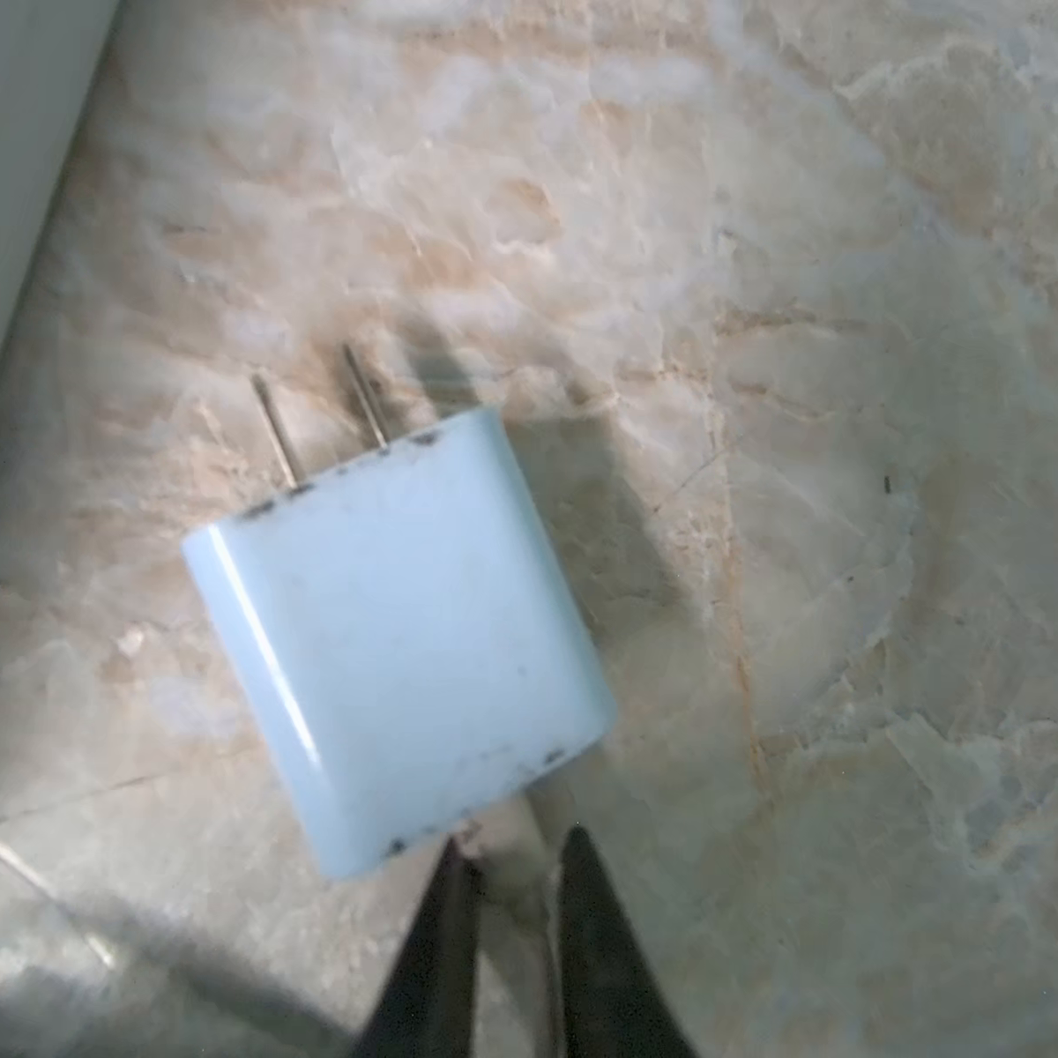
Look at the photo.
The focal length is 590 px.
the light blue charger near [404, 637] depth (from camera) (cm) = 7.3
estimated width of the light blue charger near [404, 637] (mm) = 41
